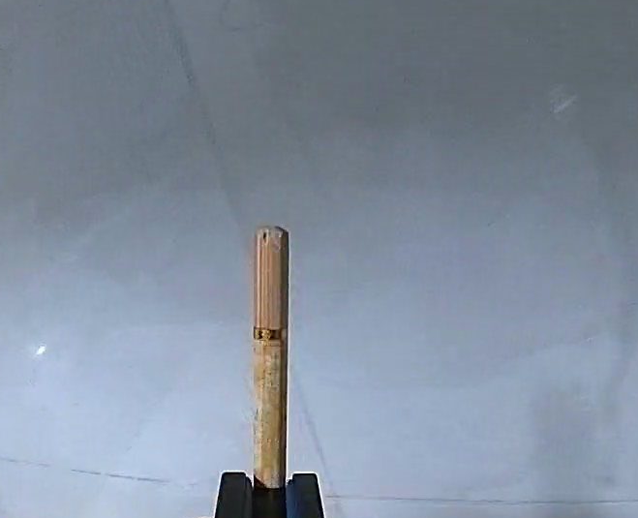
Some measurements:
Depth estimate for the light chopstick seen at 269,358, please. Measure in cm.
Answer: 11.6
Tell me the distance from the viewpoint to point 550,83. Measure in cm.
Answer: 19.6
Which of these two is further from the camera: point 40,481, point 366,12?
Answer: point 40,481
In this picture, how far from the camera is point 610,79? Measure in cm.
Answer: 18.7
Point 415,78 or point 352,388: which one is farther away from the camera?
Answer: point 352,388
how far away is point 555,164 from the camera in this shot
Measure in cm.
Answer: 20.8
